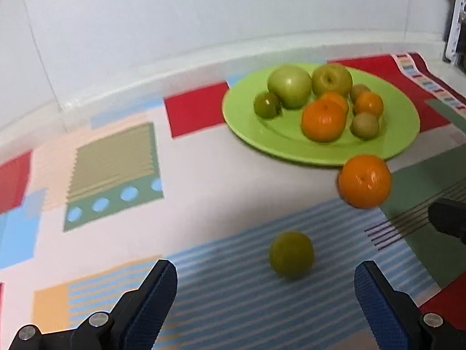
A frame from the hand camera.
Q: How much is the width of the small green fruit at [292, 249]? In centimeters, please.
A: The small green fruit at [292, 249]: about 2.7 cm.
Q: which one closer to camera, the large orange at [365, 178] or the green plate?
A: The large orange is nearer.
